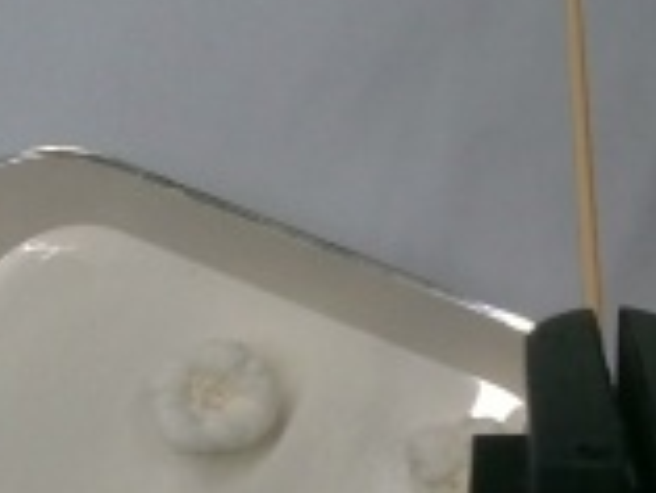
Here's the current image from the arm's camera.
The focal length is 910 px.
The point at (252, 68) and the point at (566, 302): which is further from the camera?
the point at (252, 68)

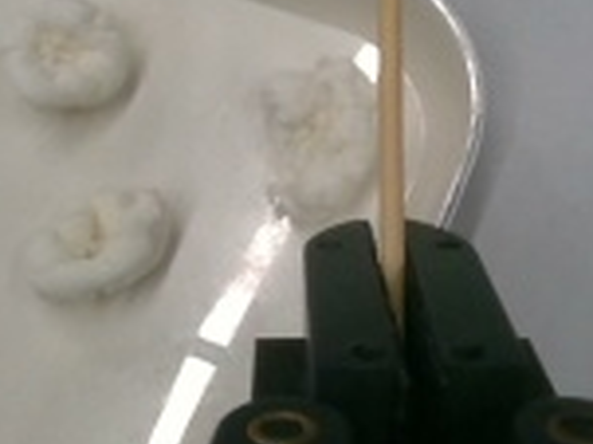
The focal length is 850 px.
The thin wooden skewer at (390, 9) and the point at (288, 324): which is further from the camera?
the point at (288, 324)

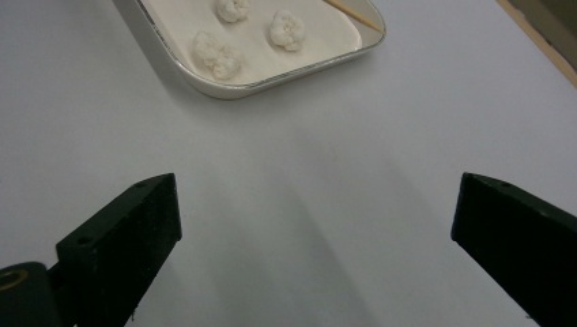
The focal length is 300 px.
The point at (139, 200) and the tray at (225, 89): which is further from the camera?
the tray at (225, 89)

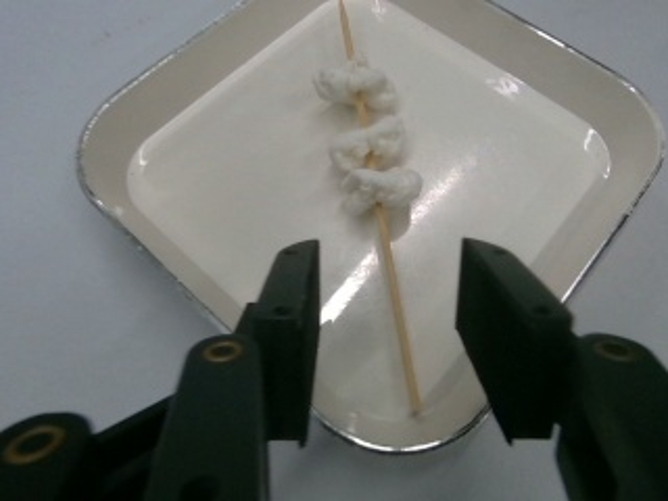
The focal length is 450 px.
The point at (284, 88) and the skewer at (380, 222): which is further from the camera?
the point at (284, 88)

